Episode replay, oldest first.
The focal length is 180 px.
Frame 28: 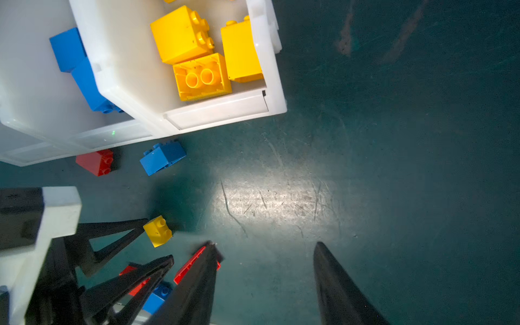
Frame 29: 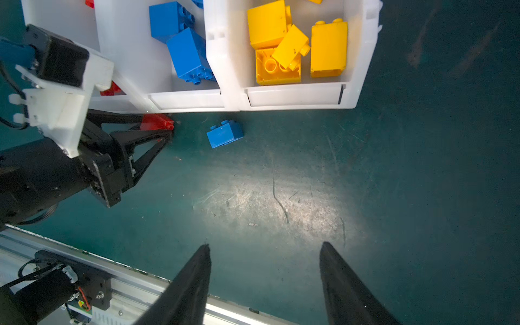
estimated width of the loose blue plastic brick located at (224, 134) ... 0.9in
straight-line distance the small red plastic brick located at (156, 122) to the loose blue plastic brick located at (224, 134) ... 4.3in
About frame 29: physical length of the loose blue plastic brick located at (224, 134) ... 1.7in
